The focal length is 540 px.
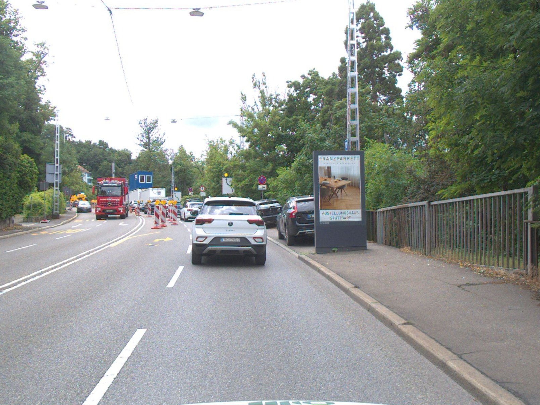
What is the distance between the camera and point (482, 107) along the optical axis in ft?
25.7

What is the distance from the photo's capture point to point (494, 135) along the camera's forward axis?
24.4 ft

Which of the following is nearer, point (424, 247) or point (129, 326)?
point (129, 326)

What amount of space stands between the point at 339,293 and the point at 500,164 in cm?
316

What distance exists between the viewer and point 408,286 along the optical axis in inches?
346

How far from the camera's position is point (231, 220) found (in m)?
12.0

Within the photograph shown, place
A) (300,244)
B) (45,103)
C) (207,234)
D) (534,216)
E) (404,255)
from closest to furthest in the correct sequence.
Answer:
(534,216) → (207,234) → (404,255) → (300,244) → (45,103)

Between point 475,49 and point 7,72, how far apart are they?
26.7 metres

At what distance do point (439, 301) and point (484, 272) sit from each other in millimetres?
2676

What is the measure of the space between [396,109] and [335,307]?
27.7m

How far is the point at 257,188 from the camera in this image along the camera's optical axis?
142ft

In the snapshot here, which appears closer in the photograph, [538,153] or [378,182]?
[538,153]

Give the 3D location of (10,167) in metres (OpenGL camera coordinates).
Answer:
(-13.57, 1.73, -28.29)

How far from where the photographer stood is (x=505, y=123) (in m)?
7.72

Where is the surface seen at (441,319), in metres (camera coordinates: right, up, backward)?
(2.04, -1.32, -6.49)

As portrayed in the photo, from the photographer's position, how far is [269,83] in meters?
52.8

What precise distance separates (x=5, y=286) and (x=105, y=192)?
40030mm

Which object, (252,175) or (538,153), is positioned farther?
(252,175)

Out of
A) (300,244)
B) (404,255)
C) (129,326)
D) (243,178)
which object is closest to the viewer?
(129,326)

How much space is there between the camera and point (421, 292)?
8.22 metres

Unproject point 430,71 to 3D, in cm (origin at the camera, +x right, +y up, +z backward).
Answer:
(236, 184, -801)

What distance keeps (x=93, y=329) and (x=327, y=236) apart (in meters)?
8.99

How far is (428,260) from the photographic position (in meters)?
11.8
